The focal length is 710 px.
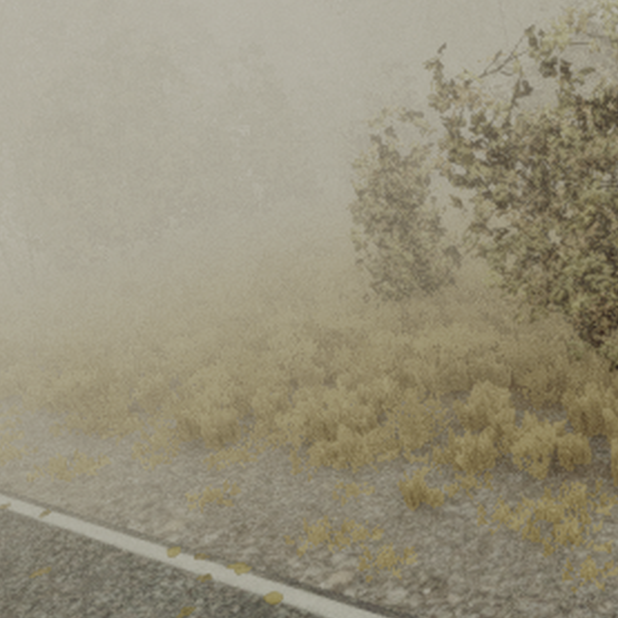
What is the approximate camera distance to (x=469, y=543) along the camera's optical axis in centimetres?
518

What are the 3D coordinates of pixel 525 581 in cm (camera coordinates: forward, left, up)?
(461, -148, -185)

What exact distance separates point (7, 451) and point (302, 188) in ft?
72.9

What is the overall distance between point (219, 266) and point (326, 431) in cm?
1208

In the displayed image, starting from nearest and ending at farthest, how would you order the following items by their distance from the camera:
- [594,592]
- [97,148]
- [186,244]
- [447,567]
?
[594,592] → [447,567] → [97,148] → [186,244]

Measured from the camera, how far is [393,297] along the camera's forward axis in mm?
11500

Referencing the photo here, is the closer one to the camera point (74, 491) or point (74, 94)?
point (74, 491)

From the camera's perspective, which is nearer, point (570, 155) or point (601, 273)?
point (570, 155)

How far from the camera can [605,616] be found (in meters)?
4.10

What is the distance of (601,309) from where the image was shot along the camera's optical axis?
261 inches

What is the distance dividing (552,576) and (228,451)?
4.11 m

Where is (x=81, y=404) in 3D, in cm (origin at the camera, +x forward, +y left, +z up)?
(995, 297, -131)

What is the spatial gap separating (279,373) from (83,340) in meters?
5.05

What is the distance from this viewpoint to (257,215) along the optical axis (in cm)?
3072

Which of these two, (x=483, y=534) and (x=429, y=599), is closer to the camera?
(x=429, y=599)

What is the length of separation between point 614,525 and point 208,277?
1422 centimetres

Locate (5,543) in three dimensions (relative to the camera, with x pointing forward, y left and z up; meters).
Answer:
(6.64, 2.65, -2.10)

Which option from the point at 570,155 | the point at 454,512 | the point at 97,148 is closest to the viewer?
the point at 454,512

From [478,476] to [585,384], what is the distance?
6.14ft

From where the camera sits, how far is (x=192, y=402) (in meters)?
8.40

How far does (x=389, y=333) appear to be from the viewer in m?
9.33

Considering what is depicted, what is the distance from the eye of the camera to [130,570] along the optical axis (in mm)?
5694

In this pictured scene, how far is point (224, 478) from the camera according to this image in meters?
7.28
